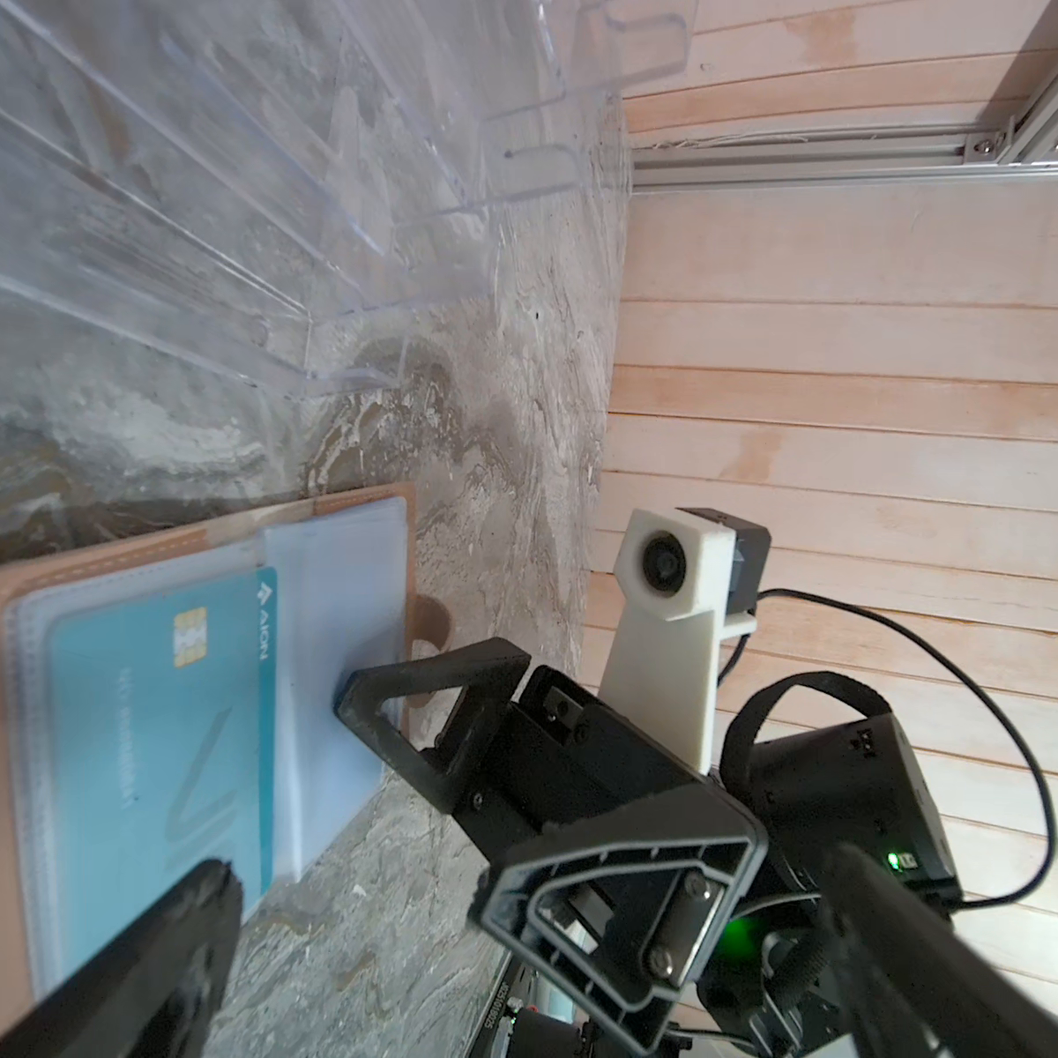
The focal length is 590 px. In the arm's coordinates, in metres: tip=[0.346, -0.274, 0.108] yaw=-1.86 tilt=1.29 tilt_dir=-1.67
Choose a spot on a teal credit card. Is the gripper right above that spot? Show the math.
Teal credit card: pixel (164, 666)
Where the gripper would land: (125, 779)
Error right in the image ≈ 0.013 m
Error up in the image ≈ 0.017 m
Image right, in the arm's axes = (cos(yaw), sin(yaw)) = (cos(-1.86), sin(-1.86)) = (-0.285, -0.958)
Image up, in the arm's axes = (-sin(yaw), cos(yaw)) = (0.958, -0.285)
Move = error right · image right + error up · image up = 0.013 · (-0.285, -0.958) + 0.017 · (0.958, -0.285) = (0.013, -0.017) m
Target = tip + move = (0.346, -0.274) + (0.013, -0.017) = (0.359, -0.291) m
Distance to move = √(0.013² + (-0.017)²) = 0.021 m
Lined up (within 0.02 m)? 0.021 ≥ 0.02, so no
